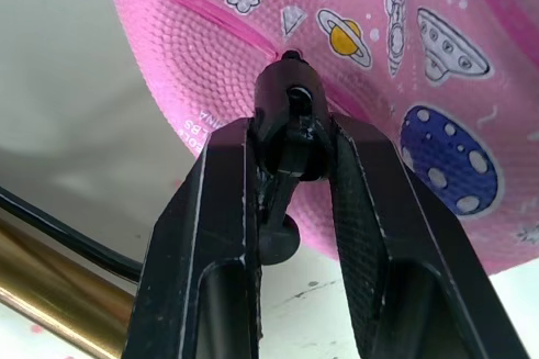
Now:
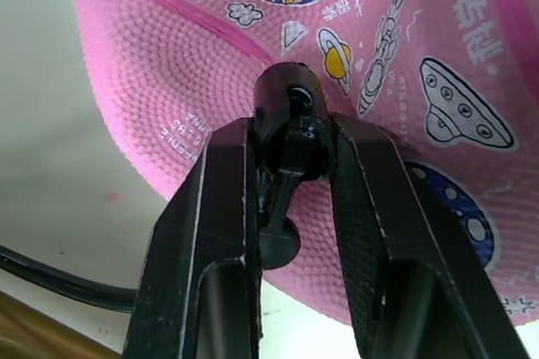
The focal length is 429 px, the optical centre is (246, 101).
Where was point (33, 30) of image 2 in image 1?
[94, 38]
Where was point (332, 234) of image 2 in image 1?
hidden
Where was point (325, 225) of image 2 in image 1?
hidden
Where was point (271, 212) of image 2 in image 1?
on the gripper
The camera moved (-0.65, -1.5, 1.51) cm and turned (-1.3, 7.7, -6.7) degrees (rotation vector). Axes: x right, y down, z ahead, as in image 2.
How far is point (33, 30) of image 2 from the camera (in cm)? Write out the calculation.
Match in image 1: (94, 38)
Lens distortion: small
With the camera's turn undone = (94, 38) rotated by (1.3, -7.7, 6.7) degrees = (35, 2)
Parallax in y = 2 - 30 = -28 px
Pixels from centre = 2 - 101 = -99 px
Depth = (focal length * move down - pixels from centre * move ahead) / parallax = (429 * (-1.5) - (-99) * 1.51) / (-28) = (-643.5 - (-149.49)) / (-28) = -494.01 / (-28) = 17.6 cm
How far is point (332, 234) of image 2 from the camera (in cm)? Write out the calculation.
Match in image 1: hidden, so can't triangulate
Depth by eye: about 10.5 cm
